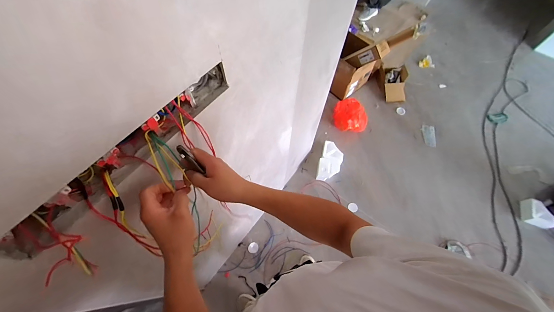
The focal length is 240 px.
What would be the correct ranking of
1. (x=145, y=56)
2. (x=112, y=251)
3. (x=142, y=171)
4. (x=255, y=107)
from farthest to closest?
(x=255, y=107) > (x=112, y=251) > (x=142, y=171) > (x=145, y=56)

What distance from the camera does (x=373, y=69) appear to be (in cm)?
200.5

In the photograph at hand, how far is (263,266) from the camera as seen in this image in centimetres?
154.5

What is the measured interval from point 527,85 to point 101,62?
2950mm

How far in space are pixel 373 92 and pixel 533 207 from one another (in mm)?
1376

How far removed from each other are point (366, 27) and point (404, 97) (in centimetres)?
79.9

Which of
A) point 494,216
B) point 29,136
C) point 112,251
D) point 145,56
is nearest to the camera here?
point 29,136

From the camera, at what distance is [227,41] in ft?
1.372

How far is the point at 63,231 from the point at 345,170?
159.7cm

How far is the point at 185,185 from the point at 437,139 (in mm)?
2104

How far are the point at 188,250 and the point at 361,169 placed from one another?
1.590 metres

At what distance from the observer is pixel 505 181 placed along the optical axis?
1964mm

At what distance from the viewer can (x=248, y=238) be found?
1541 mm

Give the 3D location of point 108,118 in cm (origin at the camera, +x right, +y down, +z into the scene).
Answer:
(-22.4, -5.0, 31.6)

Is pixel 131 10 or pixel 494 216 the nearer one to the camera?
pixel 131 10

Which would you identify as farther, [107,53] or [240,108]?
[240,108]

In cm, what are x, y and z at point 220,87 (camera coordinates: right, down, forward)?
(-11.9, -14.3, 49.7)

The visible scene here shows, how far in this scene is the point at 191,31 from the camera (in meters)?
0.336

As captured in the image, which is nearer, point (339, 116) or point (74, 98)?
point (74, 98)

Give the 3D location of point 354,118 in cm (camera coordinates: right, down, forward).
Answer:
(58.1, -28.3, 178.4)

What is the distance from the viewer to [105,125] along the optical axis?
0.318 meters

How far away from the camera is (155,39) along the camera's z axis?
299 millimetres

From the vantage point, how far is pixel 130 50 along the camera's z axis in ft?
0.946
